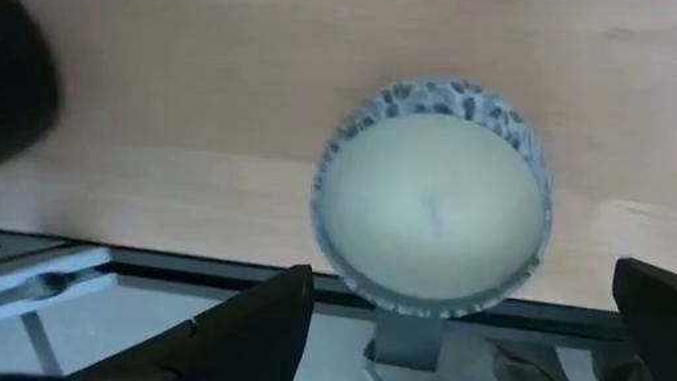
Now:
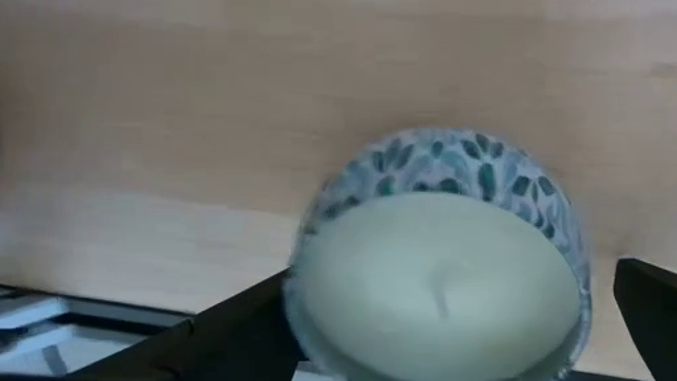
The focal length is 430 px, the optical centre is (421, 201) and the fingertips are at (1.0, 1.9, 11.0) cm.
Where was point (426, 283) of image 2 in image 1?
[422, 200]
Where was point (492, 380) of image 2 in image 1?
[475, 290]
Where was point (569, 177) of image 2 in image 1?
[538, 123]
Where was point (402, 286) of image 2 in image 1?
[401, 205]
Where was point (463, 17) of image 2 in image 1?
out of view
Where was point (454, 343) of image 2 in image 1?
[443, 259]
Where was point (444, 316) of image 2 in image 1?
[439, 229]
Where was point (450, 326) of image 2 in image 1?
[441, 242]
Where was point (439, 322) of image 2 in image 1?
[432, 238]
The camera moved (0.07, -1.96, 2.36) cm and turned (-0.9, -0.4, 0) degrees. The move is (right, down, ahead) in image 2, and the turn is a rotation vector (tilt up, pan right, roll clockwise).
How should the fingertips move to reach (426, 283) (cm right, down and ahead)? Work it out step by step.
In image 1: (422, 200)
Lens distortion: small
With the camera's turn undone = (422, 200) rotated by (0.9, 0.4, 0) degrees = (425, 193)
Parallax in y = 193 - 283 = -90 px
Pixels from centre = 193 - 201 = -8 px
Depth = (focal length * move down - pixels from centre * move ahead) / parallax = (430 * (-1.96) - (-8) * 2.36) / (-90) = (-842.8 - (-18.88)) / (-90) = -823.92 / (-90) = 9.2 cm
Right of the camera = (x - centre x) * depth / focal length = (426 - 421) * 9.2 / 430 = 0.1 cm
Down from the camera = (y - centre y) * depth / focal length = (283 - 201) * 9.2 / 430 = 1.8 cm
Offset = (right, down, depth) - fingertips = (0.1, 1.8, 9.2) - (1.0, 1.9, 11.0) = (-0.9, -0.1, -1.8) cm
Between the fingers? yes
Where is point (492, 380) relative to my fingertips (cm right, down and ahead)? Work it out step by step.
In image 1: (475, 290)
Lens distortion: small
With the camera's turn undone = (475, 290) rotated by (0.9, 0.4, 0) degrees = (478, 283)
Parallax in y = 283 - 380 = -97 px
Pixels from centre = 283 - 201 = 82 px
Depth = (focal length * move down - pixels from centre * move ahead) / parallax = (430 * (-1.96) - 82 * 2.36) / (-97) = (-842.8 - 193.52) / (-97) = -1036.32 / (-97) = 10.7 cm
Right of the camera = (x - centre x) * depth / focal length = (492 - 421) * 10.7 / 430 = 1.8 cm
Down from the camera = (y - centre y) * depth / focal length = (380 - 201) * 10.7 / 430 = 4.5 cm
Offset = (right, down, depth) - fingertips = (1.8, 4.5, 10.7) - (1.0, 1.9, 11.0) = (0.8, 2.6, -0.3) cm
Between the fingers? no
